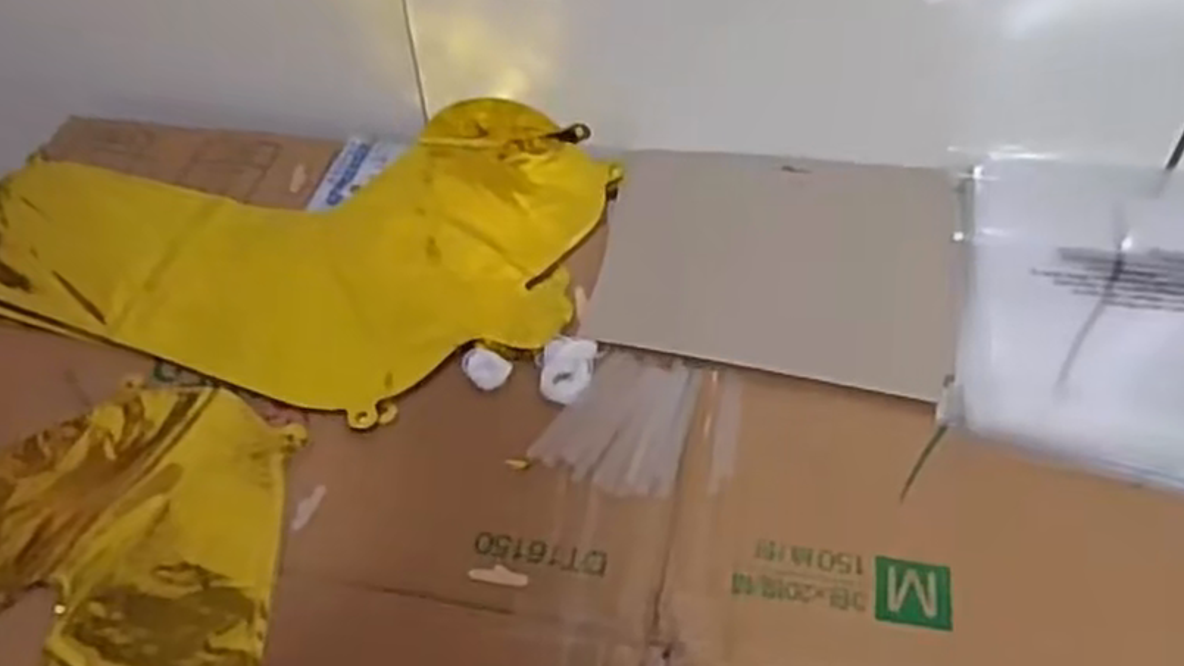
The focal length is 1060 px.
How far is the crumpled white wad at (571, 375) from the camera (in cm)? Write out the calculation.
Opposite edges: (567, 336), (567, 405)
True size ≈ 3.6 cm
Size in pixels = 405 - 336 = 69 px
Depth = focal length · true size / size in pixels = 1060 · 3.6 / 69 = 55.3 cm
